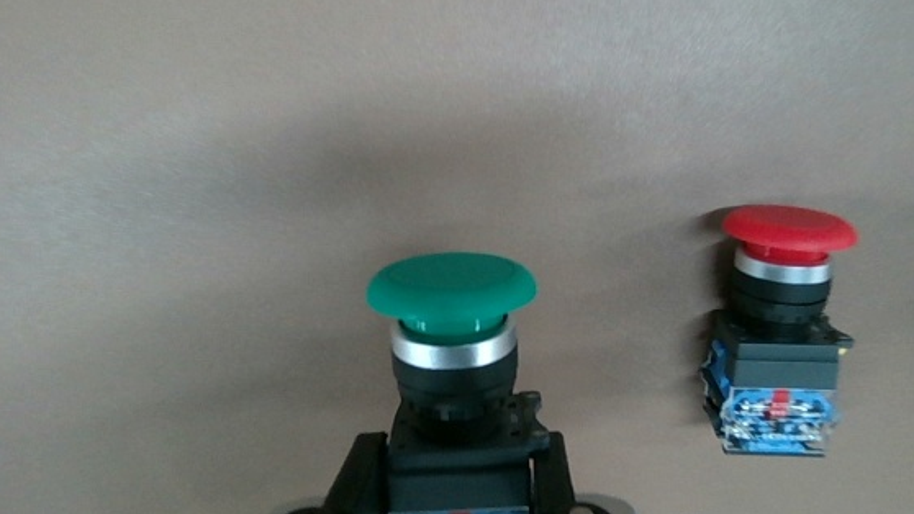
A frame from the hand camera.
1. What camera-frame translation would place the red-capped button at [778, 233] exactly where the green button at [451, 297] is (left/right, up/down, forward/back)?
Left by 94 mm; down by 14 mm; back by 52 mm.
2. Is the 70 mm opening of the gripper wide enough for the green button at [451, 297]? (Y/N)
Y.
